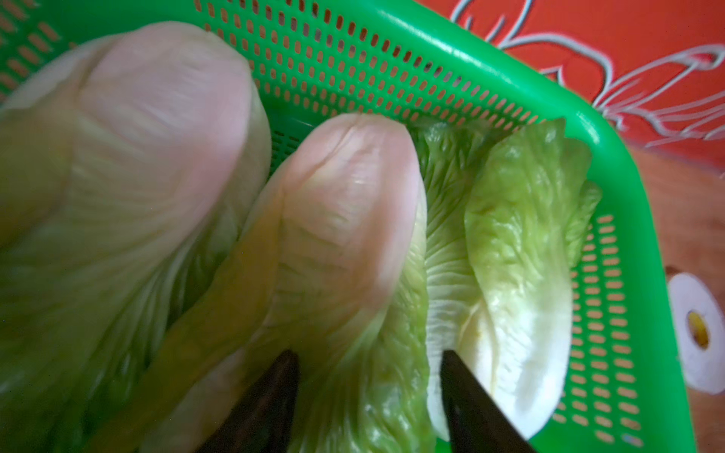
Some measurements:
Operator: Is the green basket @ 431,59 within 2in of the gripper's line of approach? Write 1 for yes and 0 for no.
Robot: 0
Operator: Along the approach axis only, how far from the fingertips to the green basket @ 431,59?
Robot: 119mm
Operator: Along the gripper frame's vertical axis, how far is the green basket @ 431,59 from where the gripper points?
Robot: 100mm up
